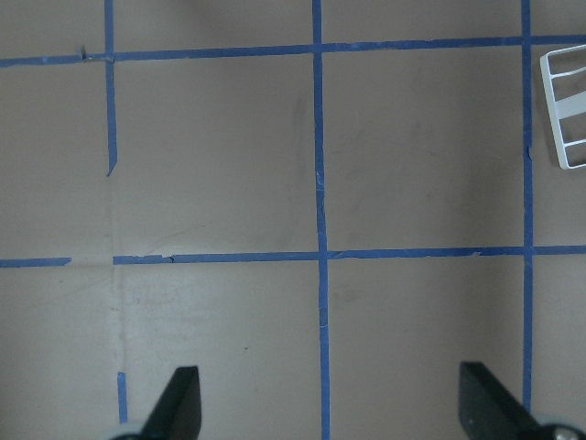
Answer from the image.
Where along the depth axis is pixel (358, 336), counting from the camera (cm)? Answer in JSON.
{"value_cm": 50}

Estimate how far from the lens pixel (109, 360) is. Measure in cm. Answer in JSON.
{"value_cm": 52}

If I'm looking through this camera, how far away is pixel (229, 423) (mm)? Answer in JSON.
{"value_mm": 515}

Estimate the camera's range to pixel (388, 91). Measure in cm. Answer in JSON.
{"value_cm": 49}

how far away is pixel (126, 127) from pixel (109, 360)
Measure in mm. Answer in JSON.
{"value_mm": 281}

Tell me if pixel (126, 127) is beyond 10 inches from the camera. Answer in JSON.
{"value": true}

